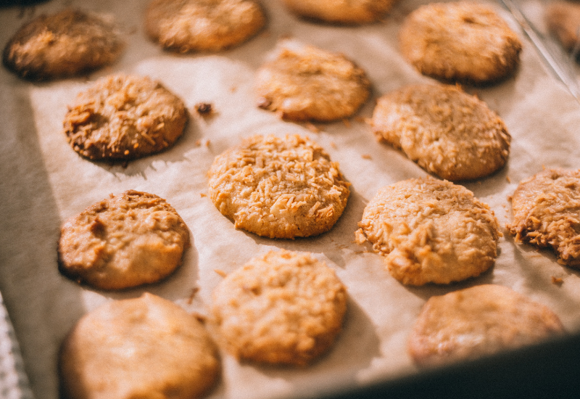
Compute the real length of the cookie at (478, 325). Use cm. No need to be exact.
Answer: 6 cm
